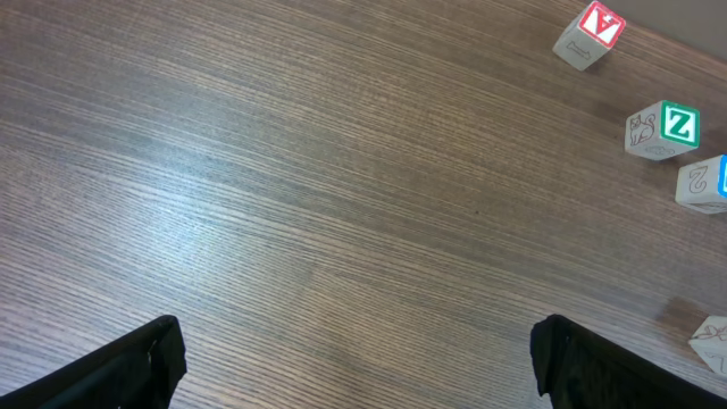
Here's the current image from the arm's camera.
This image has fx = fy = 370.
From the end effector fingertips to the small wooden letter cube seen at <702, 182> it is 30 cm.
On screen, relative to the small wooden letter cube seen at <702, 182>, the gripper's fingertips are lower.
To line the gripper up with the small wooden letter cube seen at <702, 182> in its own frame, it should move 24 cm to the right and 3 cm down.
